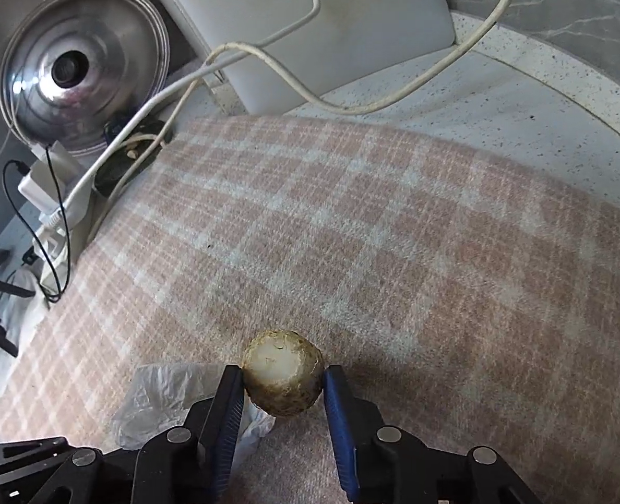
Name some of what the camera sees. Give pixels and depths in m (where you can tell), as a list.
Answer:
- pale crinkled sheet (165,399)
- cream cable (395,96)
- shiny steel pot lid (82,81): 0.337 m
- flat light-grey slab (360,23): 0.264 m

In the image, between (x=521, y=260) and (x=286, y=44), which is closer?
(x=521, y=260)

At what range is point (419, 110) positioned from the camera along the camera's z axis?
0.249m

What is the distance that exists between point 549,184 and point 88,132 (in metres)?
0.576

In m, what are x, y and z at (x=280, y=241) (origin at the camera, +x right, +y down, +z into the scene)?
(-0.018, -0.007, 0.197)

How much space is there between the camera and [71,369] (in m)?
0.197

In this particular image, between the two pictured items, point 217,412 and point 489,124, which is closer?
point 217,412

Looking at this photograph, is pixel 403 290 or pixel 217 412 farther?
pixel 403 290

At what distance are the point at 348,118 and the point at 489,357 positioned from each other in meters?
0.211

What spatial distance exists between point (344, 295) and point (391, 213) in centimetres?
5.7

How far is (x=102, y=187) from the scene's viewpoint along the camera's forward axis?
0.343 m

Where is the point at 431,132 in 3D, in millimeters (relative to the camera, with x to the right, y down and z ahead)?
(95, -95, 227)

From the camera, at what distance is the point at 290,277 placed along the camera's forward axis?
0.589 feet

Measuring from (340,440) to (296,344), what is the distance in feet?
0.142

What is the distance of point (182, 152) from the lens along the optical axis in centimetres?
30.8

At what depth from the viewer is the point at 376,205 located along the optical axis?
190mm

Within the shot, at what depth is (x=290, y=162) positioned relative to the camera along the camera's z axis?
0.240 metres

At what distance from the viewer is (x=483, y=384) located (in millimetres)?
116
